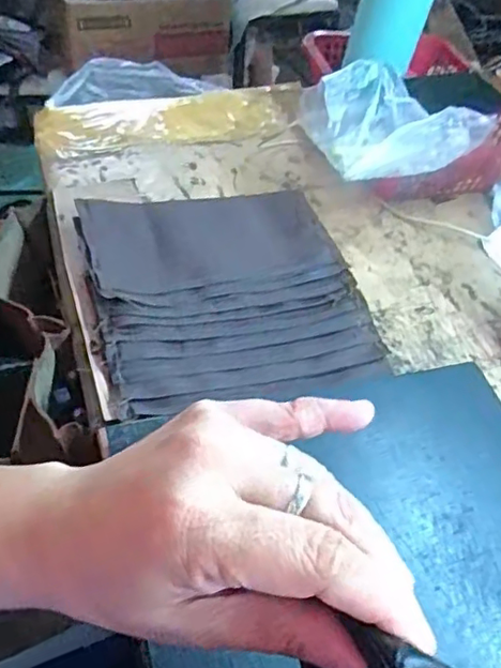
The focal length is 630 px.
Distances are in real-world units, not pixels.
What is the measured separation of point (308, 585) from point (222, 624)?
38mm

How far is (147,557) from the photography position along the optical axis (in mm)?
173

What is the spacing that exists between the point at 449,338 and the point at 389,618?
0.435 metres

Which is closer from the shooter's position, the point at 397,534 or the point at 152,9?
the point at 397,534

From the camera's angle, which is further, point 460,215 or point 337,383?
point 460,215

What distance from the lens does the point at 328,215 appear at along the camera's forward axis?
2.223 ft

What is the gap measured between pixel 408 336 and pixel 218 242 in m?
0.197

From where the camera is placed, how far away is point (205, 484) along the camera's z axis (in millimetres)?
176

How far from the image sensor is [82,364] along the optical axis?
507 millimetres

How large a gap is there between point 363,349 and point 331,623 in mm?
376

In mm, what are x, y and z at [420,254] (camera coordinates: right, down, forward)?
(173, -81, 650)

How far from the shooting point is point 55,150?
2.355 ft

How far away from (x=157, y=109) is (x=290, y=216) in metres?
0.262

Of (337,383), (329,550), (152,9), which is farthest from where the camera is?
(152,9)

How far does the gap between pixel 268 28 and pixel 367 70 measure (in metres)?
1.579

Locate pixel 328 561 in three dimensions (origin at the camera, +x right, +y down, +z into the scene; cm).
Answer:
(2.1, 6.0, 16.6)

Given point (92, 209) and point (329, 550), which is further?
point (92, 209)

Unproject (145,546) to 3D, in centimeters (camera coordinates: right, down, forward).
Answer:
(-2.9, 5.9, 17.3)

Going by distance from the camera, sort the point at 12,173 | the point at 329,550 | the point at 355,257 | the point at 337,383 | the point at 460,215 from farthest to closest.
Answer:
the point at 12,173
the point at 460,215
the point at 355,257
the point at 337,383
the point at 329,550

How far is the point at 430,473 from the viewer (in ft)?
1.460

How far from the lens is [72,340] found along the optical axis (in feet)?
1.740

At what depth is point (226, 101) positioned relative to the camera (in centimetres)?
81.5

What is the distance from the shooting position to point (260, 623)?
184 mm
